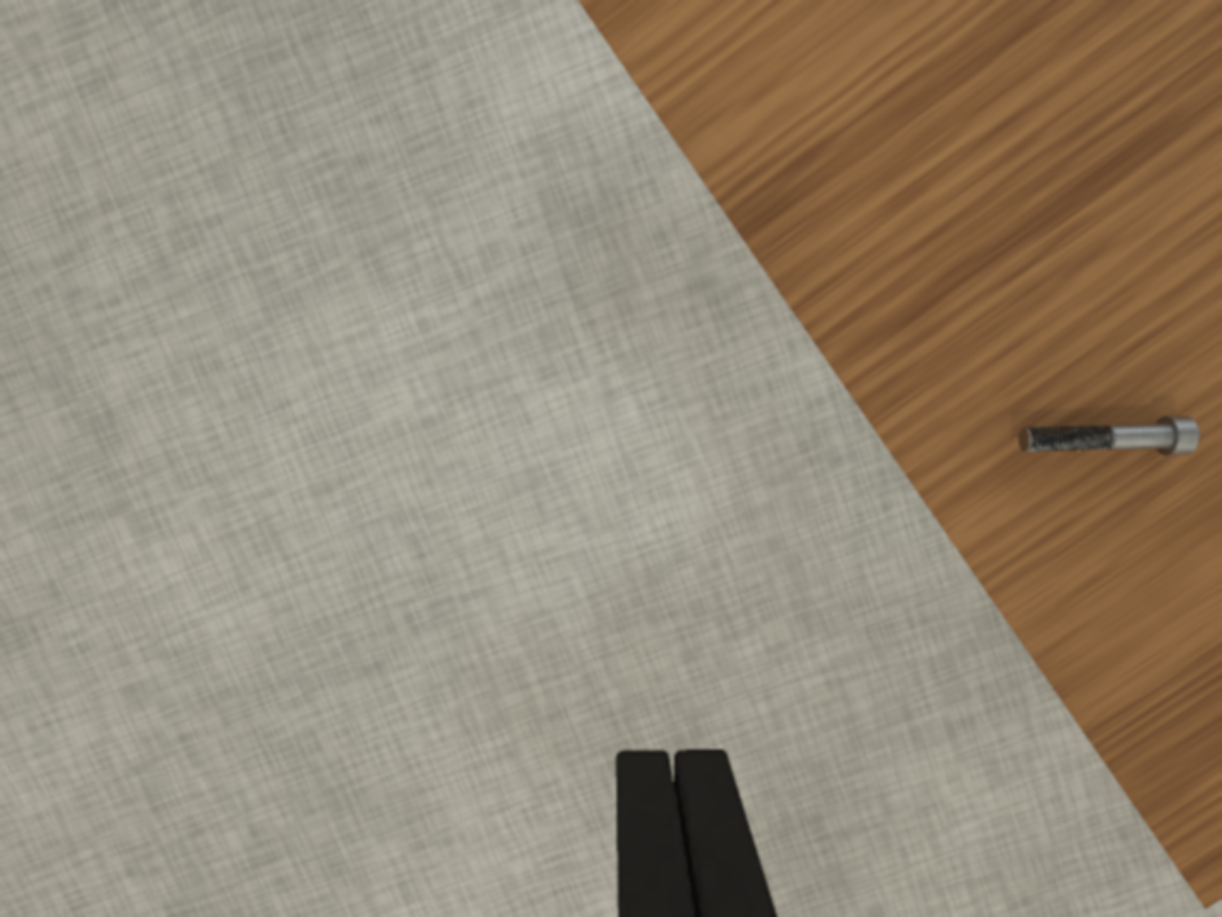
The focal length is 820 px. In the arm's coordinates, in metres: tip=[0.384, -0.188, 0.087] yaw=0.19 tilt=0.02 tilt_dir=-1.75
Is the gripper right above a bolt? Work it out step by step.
Bolt: at (1115, 437)
Where the gripper would land: (643, 591)
Error right in the picture ≈ 0.145 m
Error up in the picture ≈ 0.050 m
Picture right, in the arm's axes = (cos(yaw), sin(yaw)) = (cos(0.19), sin(0.19)) = (0.982, 0.189)
Picture up, in the arm's axes = (-sin(yaw), cos(yaw)) = (-0.189, 0.982)
Move = error right × picture right + error up × picture up = 0.145 × (0.982, 0.189) + 0.050 × (-0.189, 0.982) = (0.133, 0.077) m
New position = tip + move = (0.384, -0.188) + (0.133, 0.077) = (0.517, -0.111) m
Length of the move = √(0.133² + 0.077²) = 0.154 m
Lined up (within 0.02 m)? 0.154 ≥ 0.02, so no
